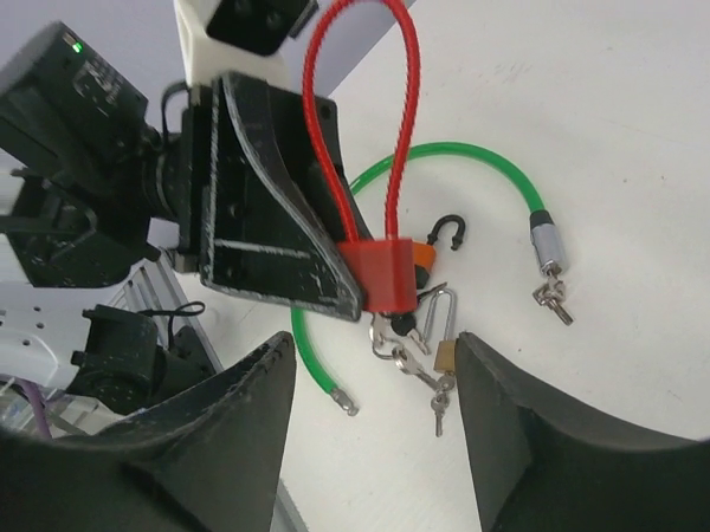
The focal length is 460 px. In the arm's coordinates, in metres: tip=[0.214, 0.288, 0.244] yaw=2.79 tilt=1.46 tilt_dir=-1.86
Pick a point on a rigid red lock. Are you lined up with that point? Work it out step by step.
Rigid red lock: at (382, 266)
Spot straight below the gripper: (544, 465)
Error right in the image ≈ -0.007 m
Error up in the image ≈ 0.043 m
Image right, in the arm's axes = (cos(yaw), sin(yaw)) = (cos(2.79), sin(2.79)) = (-0.939, 0.344)
Image up, in the arm's axes = (-sin(yaw), cos(yaw)) = (-0.344, -0.939)
Move = error right · image right + error up · image up = -0.007 · (-0.939, 0.344) + 0.043 · (-0.344, -0.939) = (-0.008, -0.043) m
Target = tip + move = (0.214, 0.288) + (-0.008, -0.043) = (0.206, 0.245) m
Length of the move = √((-0.008)² + (-0.043)²) = 0.044 m
Lined up (within 0.02 m)? 0.044 ≥ 0.02, so no
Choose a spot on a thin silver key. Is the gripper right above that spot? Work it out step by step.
Thin silver key: at (406, 361)
Spot straight below the gripper: (544, 465)
Error right in the image ≈ -0.097 m
Error up in the image ≈ 0.094 m
Image right, in the arm's axes = (cos(yaw), sin(yaw)) = (cos(2.79), sin(2.79)) = (-0.939, 0.344)
Image up, in the arm's axes = (-sin(yaw), cos(yaw)) = (-0.344, -0.939)
Move = error right · image right + error up · image up = -0.097 · (-0.939, 0.344) + 0.094 · (-0.344, -0.939) = (0.059, -0.122) m
Target = tip + move = (0.214, 0.288) + (0.059, -0.122) = (0.273, 0.166) m
Length of the move = √(0.059² + (-0.122)²) = 0.136 m
Lined up (within 0.02 m)? 0.136 ≥ 0.02, so no
